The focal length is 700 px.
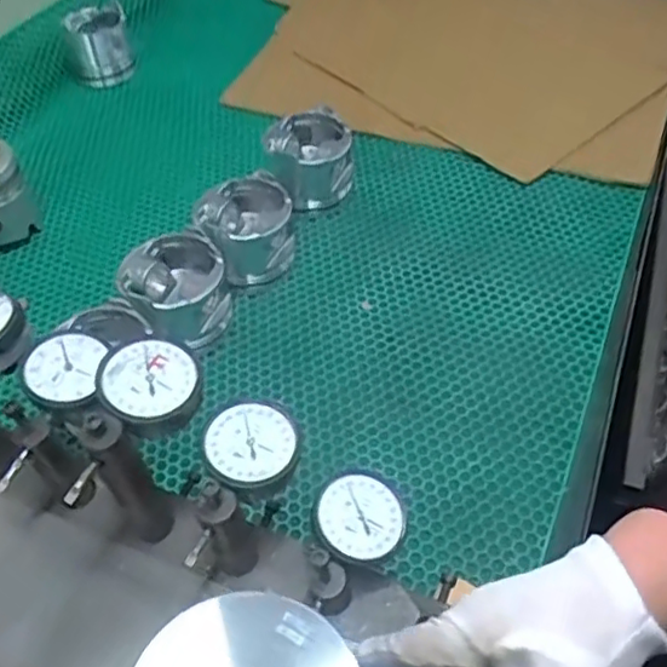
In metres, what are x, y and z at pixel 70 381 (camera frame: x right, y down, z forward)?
(-0.157, 0.029, 0.414)

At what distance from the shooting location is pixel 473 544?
1.855ft

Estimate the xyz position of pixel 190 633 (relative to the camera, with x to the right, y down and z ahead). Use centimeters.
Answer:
(-6.1, 12.8, 29.3)

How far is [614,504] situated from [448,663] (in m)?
0.538

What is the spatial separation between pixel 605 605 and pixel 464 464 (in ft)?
1.067

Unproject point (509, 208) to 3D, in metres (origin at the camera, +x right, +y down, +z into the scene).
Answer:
(0.229, -0.162, 0.924)

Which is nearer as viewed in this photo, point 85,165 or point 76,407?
point 76,407

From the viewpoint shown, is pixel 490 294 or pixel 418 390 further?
pixel 490 294

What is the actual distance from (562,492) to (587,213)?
0.470 m

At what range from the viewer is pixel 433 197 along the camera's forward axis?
0.950m

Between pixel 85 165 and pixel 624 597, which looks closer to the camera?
pixel 624 597

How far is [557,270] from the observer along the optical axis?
2.738 feet

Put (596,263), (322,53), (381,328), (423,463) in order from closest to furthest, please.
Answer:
(423,463)
(381,328)
(596,263)
(322,53)

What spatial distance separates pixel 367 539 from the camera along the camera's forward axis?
1.291 ft

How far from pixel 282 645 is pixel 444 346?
1.539 ft

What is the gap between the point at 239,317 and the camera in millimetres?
755

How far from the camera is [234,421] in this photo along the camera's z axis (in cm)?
39.2

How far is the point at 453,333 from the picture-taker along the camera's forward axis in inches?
29.17

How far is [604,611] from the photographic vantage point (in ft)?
0.967

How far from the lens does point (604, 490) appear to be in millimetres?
785

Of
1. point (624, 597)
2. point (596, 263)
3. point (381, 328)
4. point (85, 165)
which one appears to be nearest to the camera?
point (624, 597)

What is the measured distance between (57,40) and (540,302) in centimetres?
82.5

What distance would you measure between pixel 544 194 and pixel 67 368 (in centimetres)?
73.3
